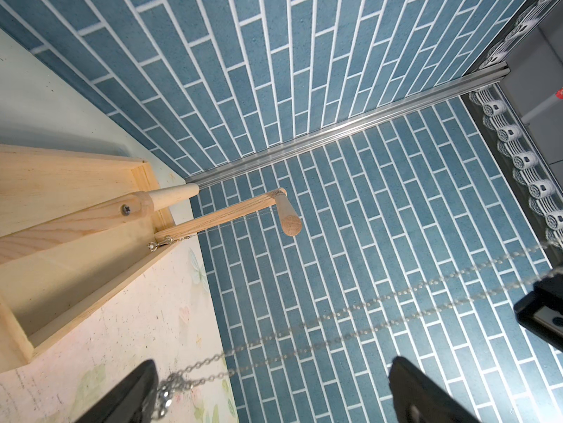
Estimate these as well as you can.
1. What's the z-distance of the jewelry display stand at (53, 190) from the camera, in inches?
Depth: 10.0 inches.
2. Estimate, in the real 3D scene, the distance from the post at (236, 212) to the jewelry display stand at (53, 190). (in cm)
22.8 centimetres or so.
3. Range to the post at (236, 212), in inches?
Looks like 15.7 inches.
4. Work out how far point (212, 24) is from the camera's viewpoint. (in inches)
Its depth is about 14.2 inches.
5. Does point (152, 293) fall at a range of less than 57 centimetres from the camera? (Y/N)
Y
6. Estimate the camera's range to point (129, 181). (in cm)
39.2 centimetres.
